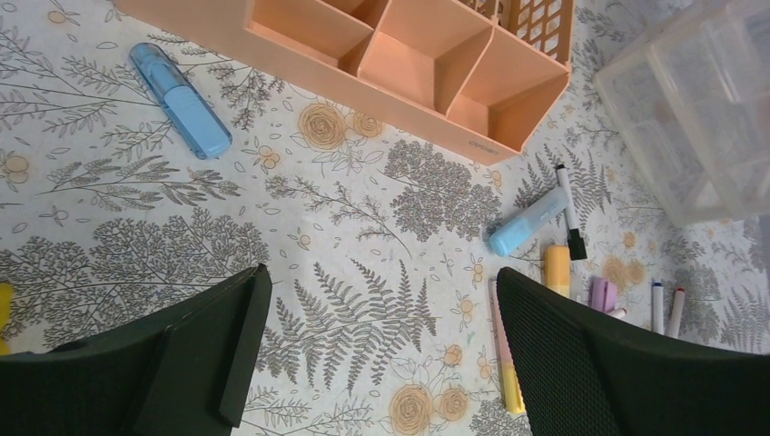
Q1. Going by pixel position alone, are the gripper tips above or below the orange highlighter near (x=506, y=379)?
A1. The gripper tips appear above the orange highlighter near (x=506, y=379) in the photo.

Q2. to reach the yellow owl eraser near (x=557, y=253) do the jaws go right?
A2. yes

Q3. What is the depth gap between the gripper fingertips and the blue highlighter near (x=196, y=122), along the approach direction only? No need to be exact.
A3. About 135 millimeters along the axis.

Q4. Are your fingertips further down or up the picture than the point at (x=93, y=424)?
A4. In the picture, the fingertips appear further up.

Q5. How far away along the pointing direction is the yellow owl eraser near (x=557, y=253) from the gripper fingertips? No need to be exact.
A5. Roughly 143 millimeters ahead of the tips.

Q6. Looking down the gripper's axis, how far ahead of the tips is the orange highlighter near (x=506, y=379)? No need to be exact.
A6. 34 millimeters ahead.

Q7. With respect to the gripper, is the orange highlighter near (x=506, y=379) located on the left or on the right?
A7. Right, as far as I can tell.

